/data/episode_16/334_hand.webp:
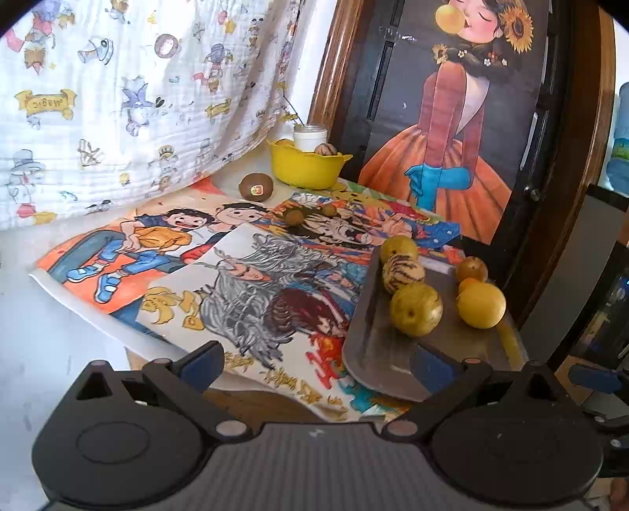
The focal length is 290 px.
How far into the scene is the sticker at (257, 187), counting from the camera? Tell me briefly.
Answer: About 0.506m.
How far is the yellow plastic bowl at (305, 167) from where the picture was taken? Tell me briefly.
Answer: About 0.630m.
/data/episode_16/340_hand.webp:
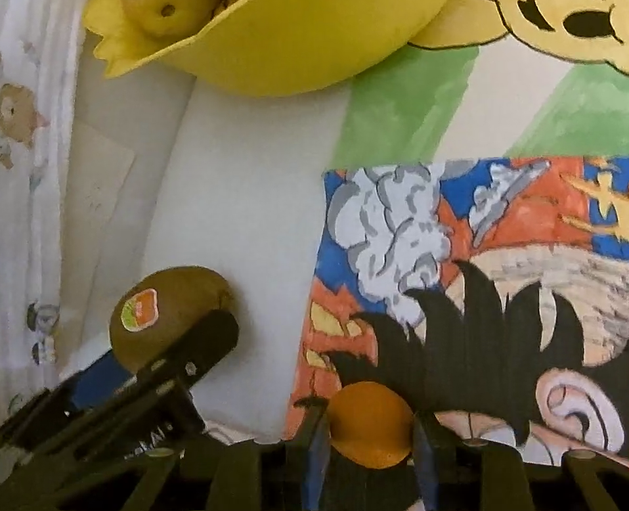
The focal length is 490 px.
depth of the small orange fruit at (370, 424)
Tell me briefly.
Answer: I'd say 0.134m.
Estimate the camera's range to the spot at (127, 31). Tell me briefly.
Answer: About 0.224m from the camera.
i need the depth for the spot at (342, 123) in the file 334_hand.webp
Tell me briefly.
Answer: Maybe 0.942m.
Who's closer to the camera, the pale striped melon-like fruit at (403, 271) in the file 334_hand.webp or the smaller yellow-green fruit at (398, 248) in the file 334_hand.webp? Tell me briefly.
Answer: The pale striped melon-like fruit is nearer the lens.
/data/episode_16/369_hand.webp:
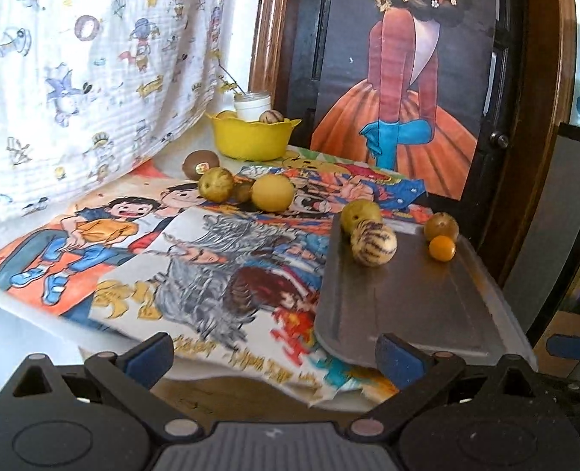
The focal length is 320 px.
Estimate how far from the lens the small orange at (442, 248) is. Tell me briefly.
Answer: I'd estimate 0.364m.
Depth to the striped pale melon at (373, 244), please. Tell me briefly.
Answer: About 0.319m from the camera.
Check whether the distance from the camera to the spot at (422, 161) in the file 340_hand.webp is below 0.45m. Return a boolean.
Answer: True
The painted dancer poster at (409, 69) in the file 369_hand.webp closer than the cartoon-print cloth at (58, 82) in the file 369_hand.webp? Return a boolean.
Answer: False
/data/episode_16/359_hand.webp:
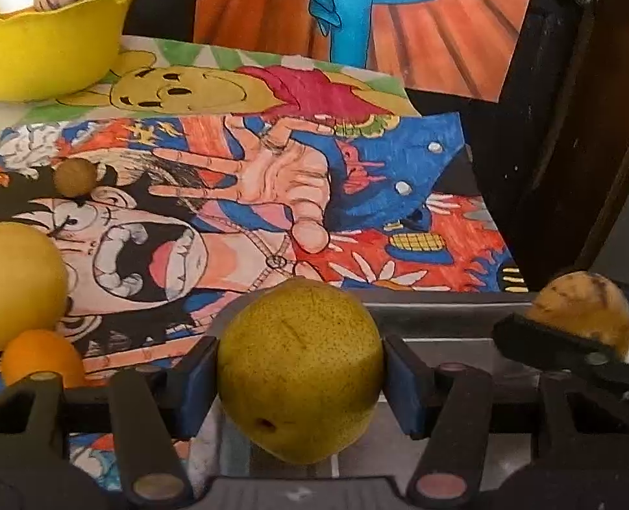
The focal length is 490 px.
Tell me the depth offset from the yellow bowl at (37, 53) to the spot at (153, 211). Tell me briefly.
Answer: -0.043m.
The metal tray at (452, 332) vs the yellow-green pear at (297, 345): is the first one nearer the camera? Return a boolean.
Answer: False
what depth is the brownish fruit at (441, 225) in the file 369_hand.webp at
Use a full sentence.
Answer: The camera is 0.399m from the brownish fruit at (441, 225) in the file 369_hand.webp.
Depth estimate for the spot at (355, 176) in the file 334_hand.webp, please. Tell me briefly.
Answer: 1.028m.
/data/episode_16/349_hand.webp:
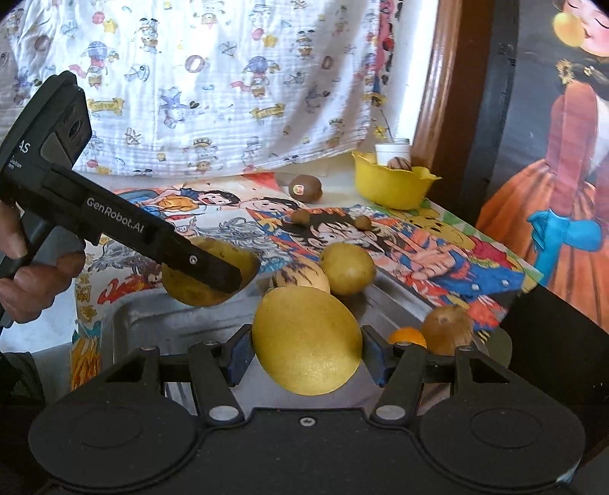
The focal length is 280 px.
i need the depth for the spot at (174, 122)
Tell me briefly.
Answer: Its depth is about 0.405m.
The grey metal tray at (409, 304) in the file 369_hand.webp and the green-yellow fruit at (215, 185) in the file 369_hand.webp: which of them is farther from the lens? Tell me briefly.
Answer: It's the green-yellow fruit.
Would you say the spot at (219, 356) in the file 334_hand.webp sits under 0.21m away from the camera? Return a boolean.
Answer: True
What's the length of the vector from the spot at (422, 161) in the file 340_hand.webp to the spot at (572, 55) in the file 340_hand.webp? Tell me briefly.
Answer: Somewhere around 0.080m.
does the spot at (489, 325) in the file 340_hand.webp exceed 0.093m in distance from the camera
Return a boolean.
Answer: True
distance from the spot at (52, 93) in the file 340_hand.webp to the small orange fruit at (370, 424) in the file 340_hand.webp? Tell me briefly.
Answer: Looks like 0.225m.
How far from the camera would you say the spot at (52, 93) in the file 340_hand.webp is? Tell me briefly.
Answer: Estimated at 0.224m.
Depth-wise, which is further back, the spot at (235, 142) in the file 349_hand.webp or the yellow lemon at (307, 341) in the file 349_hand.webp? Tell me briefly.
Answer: It's the spot at (235, 142) in the file 349_hand.webp.
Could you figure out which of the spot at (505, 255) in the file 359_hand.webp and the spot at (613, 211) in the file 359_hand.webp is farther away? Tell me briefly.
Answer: The spot at (613, 211) in the file 359_hand.webp is further away.
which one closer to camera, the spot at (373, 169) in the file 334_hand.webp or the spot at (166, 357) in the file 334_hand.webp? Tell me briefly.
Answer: The spot at (166, 357) in the file 334_hand.webp is closest.
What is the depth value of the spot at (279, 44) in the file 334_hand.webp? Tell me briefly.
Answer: That's 0.500m.
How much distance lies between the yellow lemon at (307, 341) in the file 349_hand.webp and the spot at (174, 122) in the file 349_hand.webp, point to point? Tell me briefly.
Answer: About 0.459m apart.
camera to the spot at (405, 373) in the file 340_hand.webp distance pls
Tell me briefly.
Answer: Estimated at 0.180m.
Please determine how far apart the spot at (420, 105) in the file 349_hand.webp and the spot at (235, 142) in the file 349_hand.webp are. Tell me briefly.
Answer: Roughly 0.509m.
